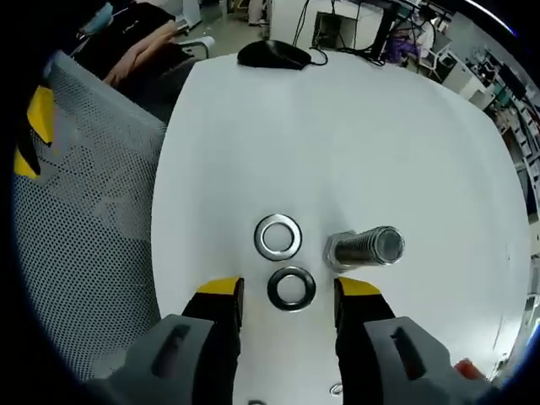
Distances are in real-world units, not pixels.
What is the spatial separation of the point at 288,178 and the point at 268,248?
0.060 metres

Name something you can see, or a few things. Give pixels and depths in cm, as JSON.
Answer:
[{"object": "white table", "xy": [354, 126], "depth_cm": 17.3}, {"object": "threaded stud", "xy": [365, 248], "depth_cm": 7.5}]

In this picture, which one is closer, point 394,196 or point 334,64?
point 394,196

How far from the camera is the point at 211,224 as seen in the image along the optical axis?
0.450 ft

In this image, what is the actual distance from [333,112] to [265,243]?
0.158 metres

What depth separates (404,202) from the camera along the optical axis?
0.479 ft

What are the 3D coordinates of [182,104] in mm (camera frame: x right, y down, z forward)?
(-132, -132, 185)

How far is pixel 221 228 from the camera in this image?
13.6cm

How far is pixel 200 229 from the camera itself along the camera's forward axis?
0.444ft

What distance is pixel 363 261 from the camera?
3.11 inches

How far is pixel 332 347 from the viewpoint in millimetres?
106

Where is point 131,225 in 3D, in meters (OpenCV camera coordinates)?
(-0.156, 0.024, 0.136)

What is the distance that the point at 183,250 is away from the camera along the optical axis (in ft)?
0.426

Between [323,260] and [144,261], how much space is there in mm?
181

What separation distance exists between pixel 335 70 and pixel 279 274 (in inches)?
11.42

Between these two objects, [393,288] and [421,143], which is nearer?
[393,288]

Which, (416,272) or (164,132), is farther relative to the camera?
(164,132)

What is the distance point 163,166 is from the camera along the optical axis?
154 mm
